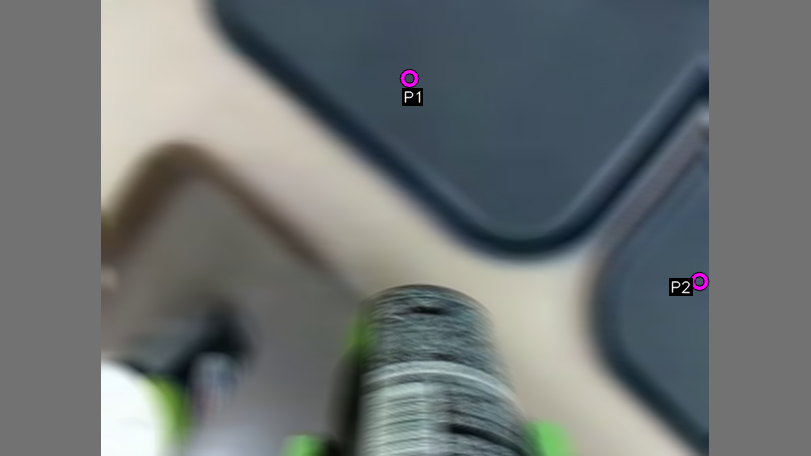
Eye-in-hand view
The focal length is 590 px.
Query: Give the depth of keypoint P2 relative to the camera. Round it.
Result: Approximately 0.32 m
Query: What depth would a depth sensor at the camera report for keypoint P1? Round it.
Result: Approximately 0.31 m
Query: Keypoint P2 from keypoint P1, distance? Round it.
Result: Approximately 0.20 m
